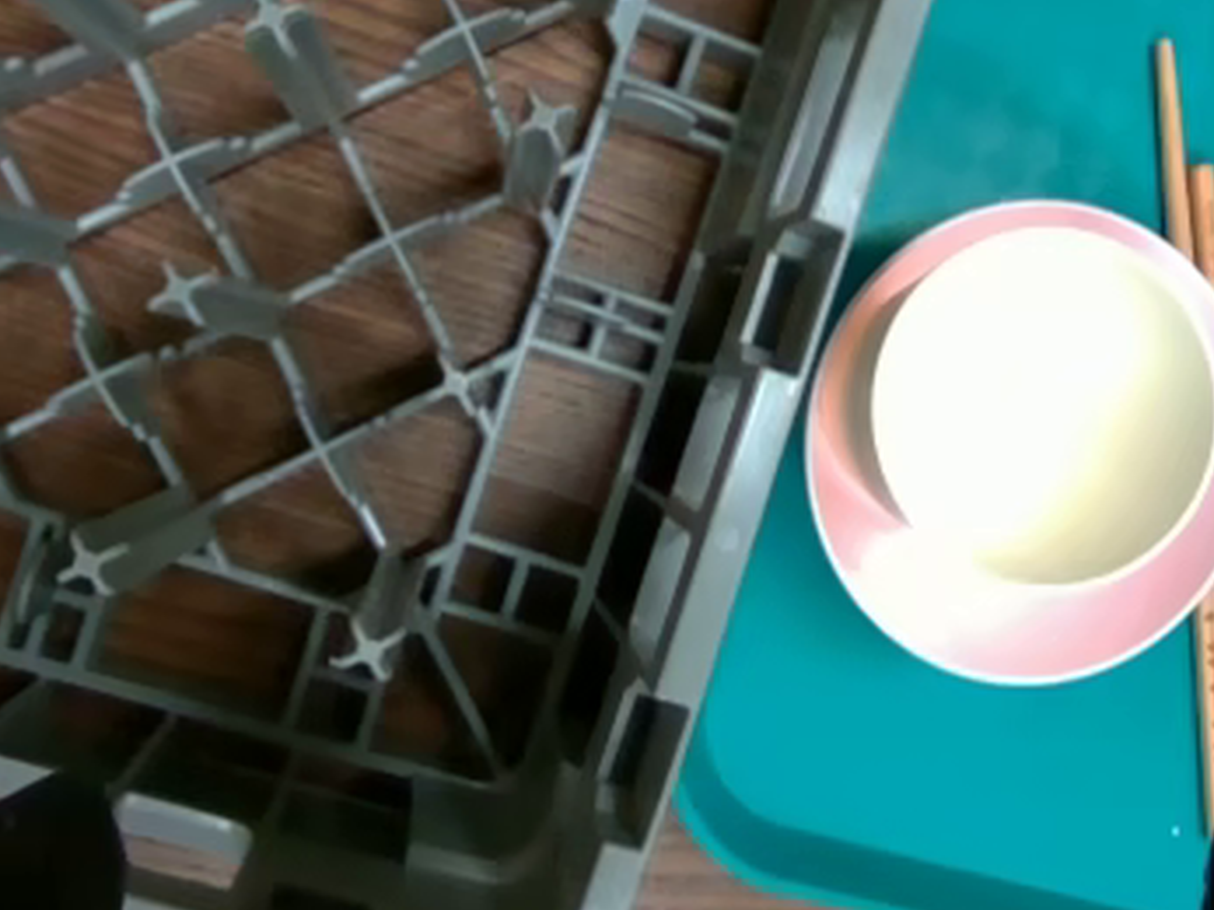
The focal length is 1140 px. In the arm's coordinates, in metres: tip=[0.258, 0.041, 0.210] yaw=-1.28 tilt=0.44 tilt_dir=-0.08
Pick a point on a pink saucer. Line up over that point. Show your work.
Pink saucer: at (1009, 635)
Where the gripper would land: (529, 526)
Gap right in the picture: about 0.118 m
Gap up in the picture: about -0.024 m
Picture right, in the arm's axes = (cos(yaw), sin(yaw)) = (cos(-1.28), sin(-1.28)) = (0.287, -0.958)
Picture up, in the arm's axes = (-sin(yaw), cos(yaw)) = (0.958, 0.287)
Move = gap right * picture right + gap up * picture up = 0.118 * (0.287, -0.958) + (-0.024) * (0.958, 0.287) = (0.011, -0.120) m
Target = tip + move = (0.258, 0.041) + (0.011, -0.120) = (0.269, -0.079) m
Distance to move = sqrt(0.011^2 + (-0.120)^2) = 0.121 m
Lined up already (within 0.02 m)? 0.121 >= 0.02, so no
